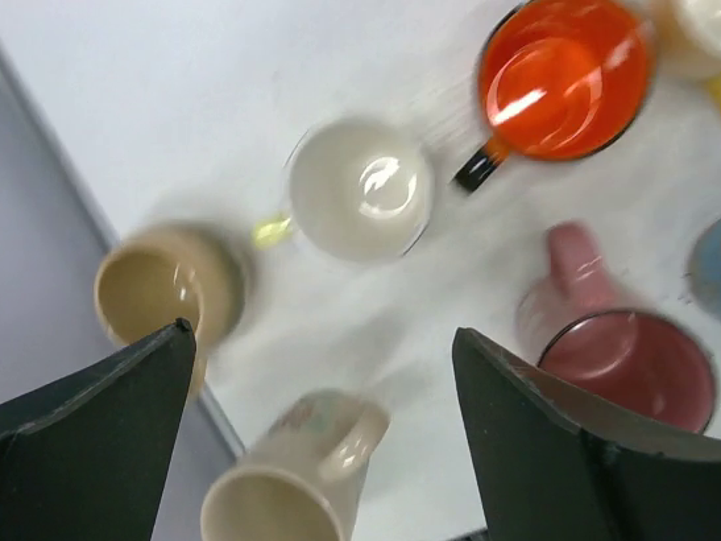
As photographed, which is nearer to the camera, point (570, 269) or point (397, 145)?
point (570, 269)

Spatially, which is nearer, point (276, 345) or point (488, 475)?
point (488, 475)

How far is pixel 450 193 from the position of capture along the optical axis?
14.89 inches

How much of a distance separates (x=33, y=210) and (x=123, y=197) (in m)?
0.08

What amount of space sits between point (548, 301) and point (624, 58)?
137mm

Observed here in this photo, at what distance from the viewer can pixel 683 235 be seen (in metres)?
0.35

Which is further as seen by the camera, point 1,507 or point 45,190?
point 45,190

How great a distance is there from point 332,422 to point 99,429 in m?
0.28

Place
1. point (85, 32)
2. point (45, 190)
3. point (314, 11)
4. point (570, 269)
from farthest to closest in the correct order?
point (45, 190)
point (85, 32)
point (314, 11)
point (570, 269)

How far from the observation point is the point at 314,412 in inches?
14.89

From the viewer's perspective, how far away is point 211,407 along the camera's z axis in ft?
1.49

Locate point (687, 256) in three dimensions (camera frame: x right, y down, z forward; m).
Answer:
(0.219, -0.009, 0.355)

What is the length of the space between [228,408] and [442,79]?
1.044 ft

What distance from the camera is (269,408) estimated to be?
0.44m

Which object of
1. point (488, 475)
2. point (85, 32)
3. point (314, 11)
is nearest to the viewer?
point (488, 475)

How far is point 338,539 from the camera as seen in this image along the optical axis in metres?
0.30

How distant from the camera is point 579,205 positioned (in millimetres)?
363

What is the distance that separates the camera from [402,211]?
0.38m

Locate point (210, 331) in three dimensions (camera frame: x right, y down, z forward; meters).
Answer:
(-0.103, 0.042, 0.350)

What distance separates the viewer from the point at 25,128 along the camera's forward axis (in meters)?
0.45

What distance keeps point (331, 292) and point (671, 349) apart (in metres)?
0.23

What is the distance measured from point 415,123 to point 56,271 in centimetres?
31.6

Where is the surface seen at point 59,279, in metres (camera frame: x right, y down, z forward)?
(-0.251, 0.007, 0.419)
